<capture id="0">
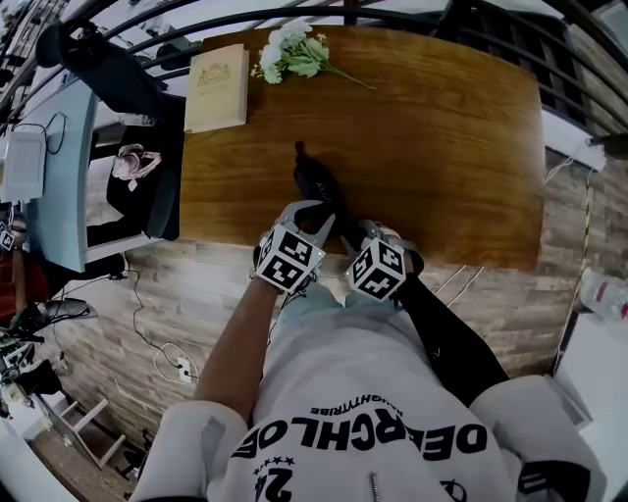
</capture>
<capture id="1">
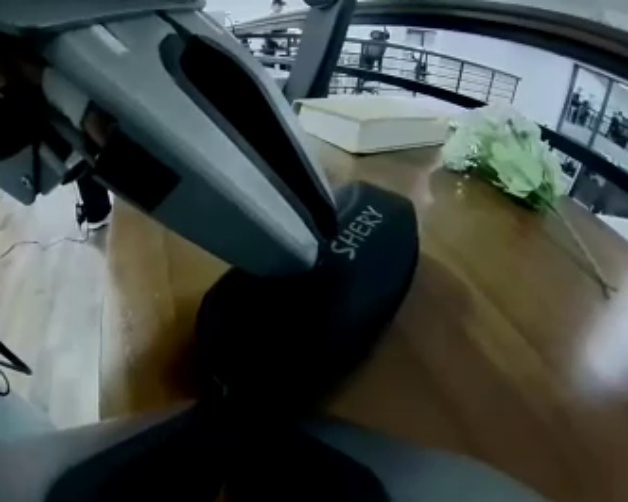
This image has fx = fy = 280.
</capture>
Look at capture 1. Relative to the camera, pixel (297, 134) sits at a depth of 128 millimetres.
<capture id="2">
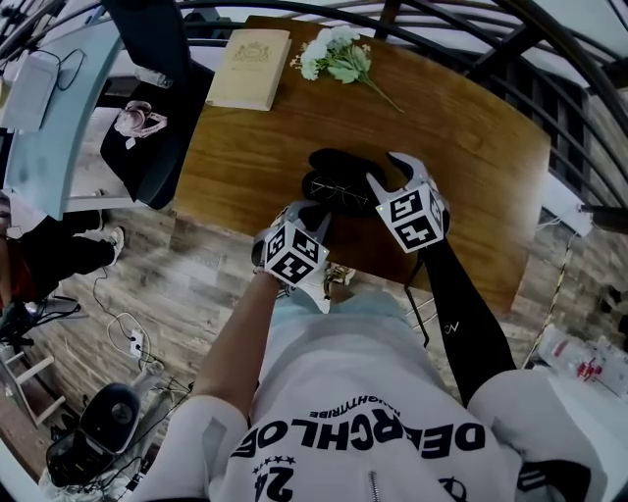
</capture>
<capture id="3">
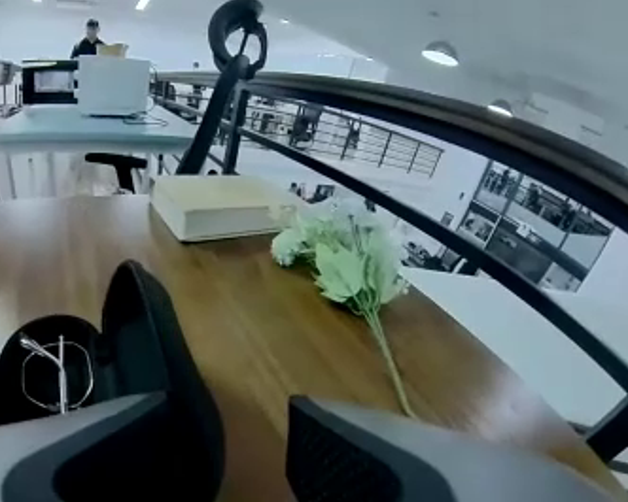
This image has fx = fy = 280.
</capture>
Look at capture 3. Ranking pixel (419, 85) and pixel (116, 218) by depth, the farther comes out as pixel (419, 85).
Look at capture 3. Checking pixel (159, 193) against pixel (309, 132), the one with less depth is pixel (159, 193).
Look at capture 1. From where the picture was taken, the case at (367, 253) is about 129 millimetres away.
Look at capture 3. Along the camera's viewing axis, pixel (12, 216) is 254 millimetres out.
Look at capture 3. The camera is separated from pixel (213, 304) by 262 millimetres.
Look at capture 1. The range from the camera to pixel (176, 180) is 85 millimetres.
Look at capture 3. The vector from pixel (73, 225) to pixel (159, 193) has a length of 135 millimetres.
